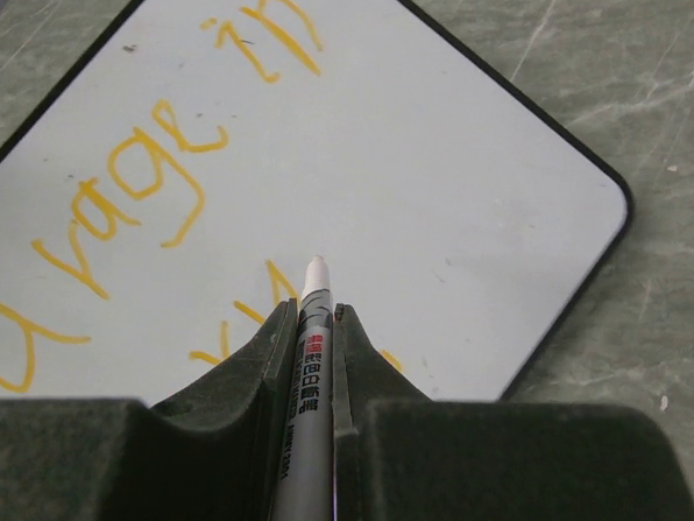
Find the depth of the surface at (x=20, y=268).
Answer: about 0.262 m
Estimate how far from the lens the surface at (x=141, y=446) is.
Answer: about 0.038 m
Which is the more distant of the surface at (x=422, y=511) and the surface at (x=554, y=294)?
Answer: the surface at (x=554, y=294)
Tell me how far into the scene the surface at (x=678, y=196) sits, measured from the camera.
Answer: about 0.329 m
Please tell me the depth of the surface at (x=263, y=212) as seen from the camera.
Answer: about 0.283 m
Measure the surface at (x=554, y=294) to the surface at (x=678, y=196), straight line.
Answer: about 0.122 m
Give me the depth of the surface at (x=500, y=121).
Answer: about 0.291 m
